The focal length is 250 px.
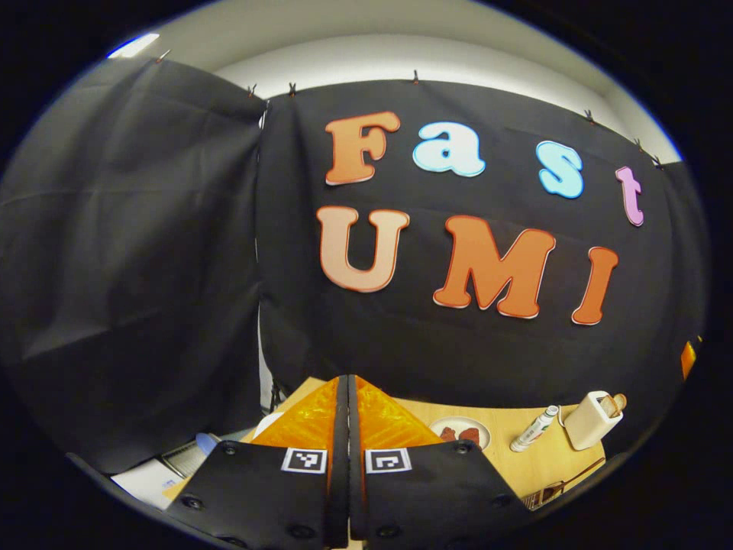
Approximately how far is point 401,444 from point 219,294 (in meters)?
0.888

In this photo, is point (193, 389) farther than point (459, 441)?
Yes

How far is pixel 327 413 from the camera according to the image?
0.102 m

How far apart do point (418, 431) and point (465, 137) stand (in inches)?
35.21

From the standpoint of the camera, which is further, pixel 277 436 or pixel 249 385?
pixel 249 385

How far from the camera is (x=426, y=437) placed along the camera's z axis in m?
0.082

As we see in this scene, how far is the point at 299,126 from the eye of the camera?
32.98 inches

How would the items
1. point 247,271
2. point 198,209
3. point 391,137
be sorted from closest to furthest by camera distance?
point 198,209
point 391,137
point 247,271

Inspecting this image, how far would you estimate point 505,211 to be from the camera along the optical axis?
25.79 inches

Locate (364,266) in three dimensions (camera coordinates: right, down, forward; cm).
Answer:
(-0.6, -3.4, 82.9)

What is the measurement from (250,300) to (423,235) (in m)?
0.739

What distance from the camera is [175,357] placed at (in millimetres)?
574

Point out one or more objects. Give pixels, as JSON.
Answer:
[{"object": "wooden table", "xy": [535, 458]}]

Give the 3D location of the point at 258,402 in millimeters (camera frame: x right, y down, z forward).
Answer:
(-572, 795, 1061)

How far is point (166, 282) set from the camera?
539 mm

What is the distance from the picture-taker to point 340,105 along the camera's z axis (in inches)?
29.89

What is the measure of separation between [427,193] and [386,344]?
1.992 feet

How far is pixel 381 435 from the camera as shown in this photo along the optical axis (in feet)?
0.279
